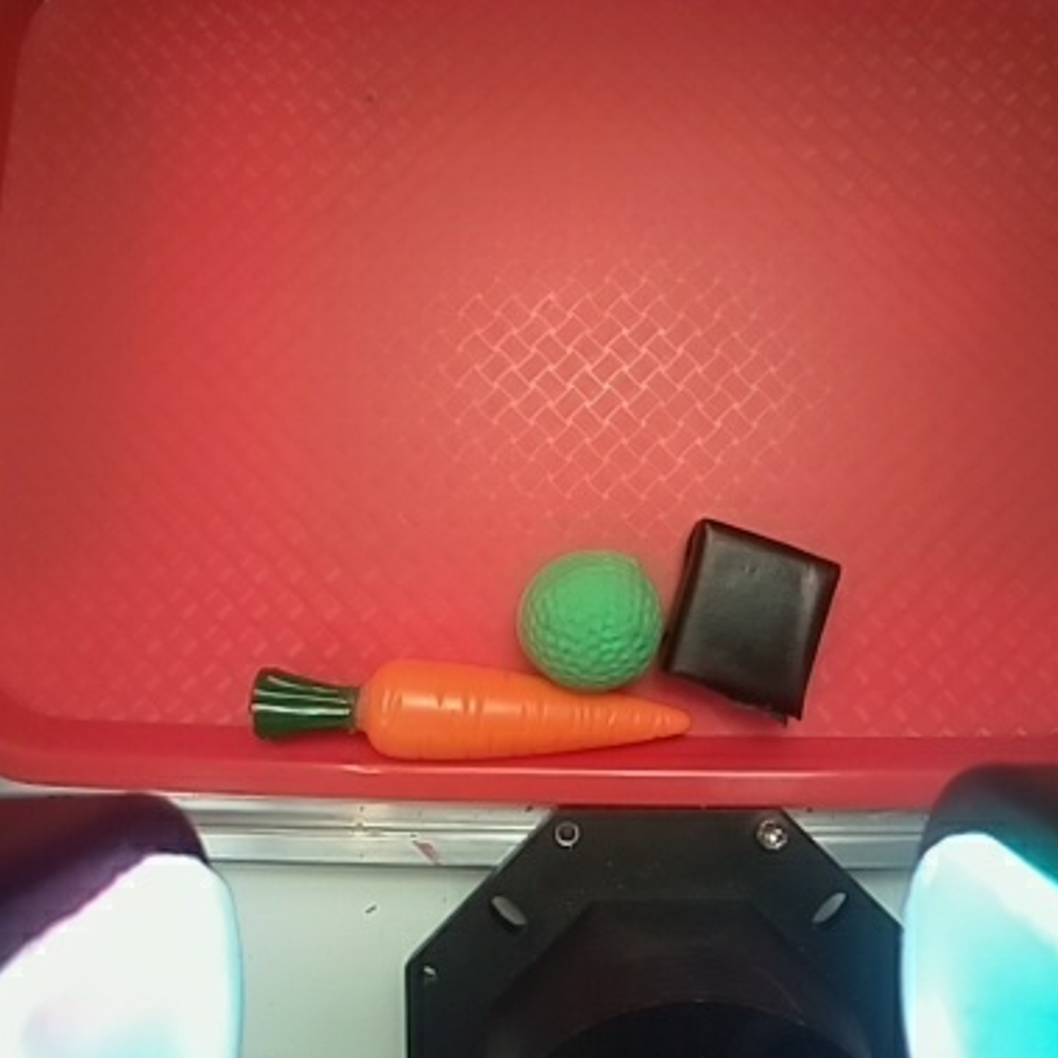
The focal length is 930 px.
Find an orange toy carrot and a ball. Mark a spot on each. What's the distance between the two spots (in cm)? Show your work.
Orange toy carrot: at (501, 710), depth ≈ 26.7 cm
Ball: at (595, 621), depth ≈ 26.5 cm
Offset in the image plane ≈ 3.8 cm
Depth offset = 26.7 − 26.5 = 0.2 cm
Distance = √(offset in the image plane² + depth offset²) = √(3.8² + 0.2²) = 3.8 cm
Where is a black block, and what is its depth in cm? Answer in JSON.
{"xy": [749, 615], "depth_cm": 27.1}
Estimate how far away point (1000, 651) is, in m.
0.290
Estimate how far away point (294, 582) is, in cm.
29.7
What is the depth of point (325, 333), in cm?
30.6
